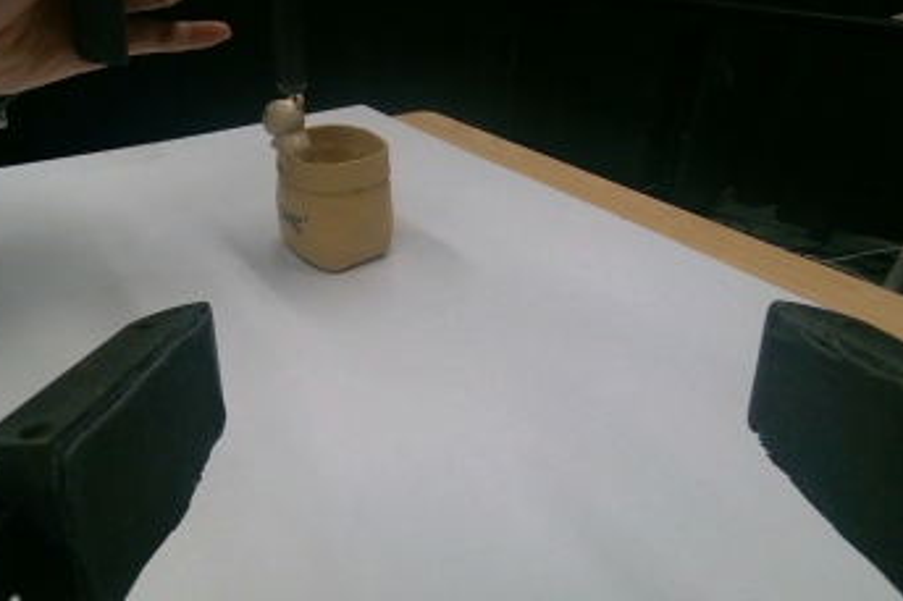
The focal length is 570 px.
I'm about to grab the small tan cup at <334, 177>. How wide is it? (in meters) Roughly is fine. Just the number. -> 0.07
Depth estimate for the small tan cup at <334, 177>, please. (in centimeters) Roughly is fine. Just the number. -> 34
